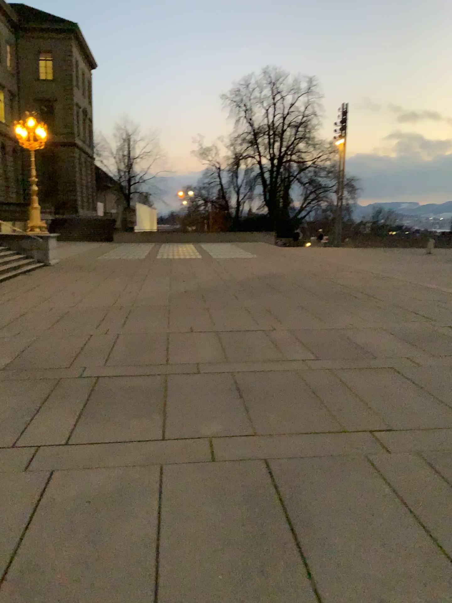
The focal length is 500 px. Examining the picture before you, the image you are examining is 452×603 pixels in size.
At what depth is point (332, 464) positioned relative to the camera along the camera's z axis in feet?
11.5

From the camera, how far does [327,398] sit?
4828 mm

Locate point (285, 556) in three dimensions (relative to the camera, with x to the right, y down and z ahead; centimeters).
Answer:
(30, 133, 255)

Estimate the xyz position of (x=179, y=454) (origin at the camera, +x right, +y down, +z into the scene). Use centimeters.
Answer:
(-34, 117, 368)

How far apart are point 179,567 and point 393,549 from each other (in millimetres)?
1115

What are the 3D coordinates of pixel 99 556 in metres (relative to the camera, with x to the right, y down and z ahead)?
(-0.64, 1.33, 2.55)

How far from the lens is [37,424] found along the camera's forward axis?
421cm

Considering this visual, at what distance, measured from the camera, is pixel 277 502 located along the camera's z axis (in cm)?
306

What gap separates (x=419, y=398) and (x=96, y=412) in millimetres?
3020

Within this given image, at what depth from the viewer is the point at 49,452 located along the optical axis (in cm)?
370

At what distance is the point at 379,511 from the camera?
9.68 ft

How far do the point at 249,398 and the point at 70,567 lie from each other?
262 cm

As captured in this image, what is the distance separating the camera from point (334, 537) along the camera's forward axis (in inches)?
107

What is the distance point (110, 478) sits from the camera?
333 cm

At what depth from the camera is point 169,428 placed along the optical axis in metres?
4.15
